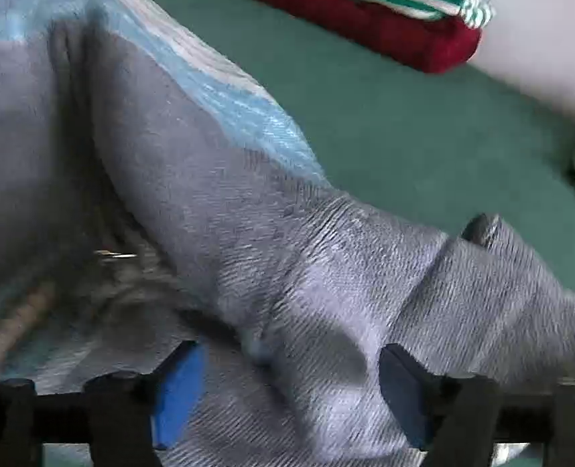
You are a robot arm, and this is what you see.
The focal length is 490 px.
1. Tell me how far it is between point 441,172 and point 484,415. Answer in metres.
0.284 metres
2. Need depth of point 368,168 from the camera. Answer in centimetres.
31.9 centimetres
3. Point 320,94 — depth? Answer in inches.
15.5 inches
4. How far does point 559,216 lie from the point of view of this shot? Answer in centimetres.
34.1 centimetres
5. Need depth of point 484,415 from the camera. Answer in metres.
0.076 metres
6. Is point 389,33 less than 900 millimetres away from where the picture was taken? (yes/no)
yes
